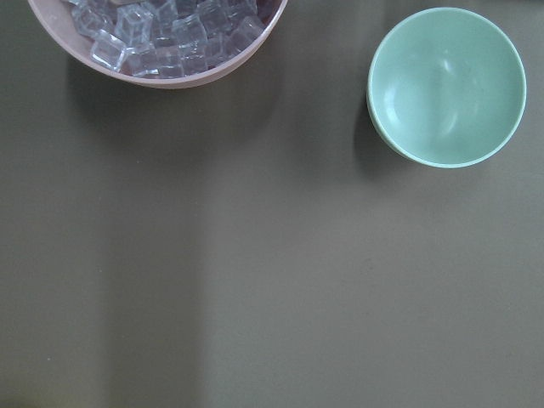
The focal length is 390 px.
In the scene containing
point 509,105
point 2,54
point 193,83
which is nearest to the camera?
point 193,83

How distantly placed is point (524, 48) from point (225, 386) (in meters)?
0.448

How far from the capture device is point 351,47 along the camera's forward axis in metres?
0.386

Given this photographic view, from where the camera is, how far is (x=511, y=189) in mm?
394

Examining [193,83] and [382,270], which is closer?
[193,83]

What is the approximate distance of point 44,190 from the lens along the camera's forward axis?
368 millimetres

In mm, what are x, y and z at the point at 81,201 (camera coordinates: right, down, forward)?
(-181, -2, 370)

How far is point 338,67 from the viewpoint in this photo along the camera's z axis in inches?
15.17

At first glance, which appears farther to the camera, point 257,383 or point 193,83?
point 257,383

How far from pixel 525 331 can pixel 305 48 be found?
0.358 m

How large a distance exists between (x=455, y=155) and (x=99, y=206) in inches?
13.05

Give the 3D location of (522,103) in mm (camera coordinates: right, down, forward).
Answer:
(213, -85, 335)

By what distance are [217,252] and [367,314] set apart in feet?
0.520

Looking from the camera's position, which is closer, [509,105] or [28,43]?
[509,105]

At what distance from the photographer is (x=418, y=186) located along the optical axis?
389 millimetres

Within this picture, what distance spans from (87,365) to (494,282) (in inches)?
15.86

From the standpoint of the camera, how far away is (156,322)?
14.71 inches

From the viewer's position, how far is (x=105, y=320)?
0.371m

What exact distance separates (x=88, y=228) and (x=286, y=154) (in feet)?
0.655

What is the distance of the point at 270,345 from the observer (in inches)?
14.94

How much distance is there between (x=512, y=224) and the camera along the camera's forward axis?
0.394 meters

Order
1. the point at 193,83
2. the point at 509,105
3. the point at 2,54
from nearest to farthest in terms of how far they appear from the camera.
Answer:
the point at 193,83
the point at 509,105
the point at 2,54

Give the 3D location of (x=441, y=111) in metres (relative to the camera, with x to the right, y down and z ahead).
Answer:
(0.164, -0.089, 0.383)
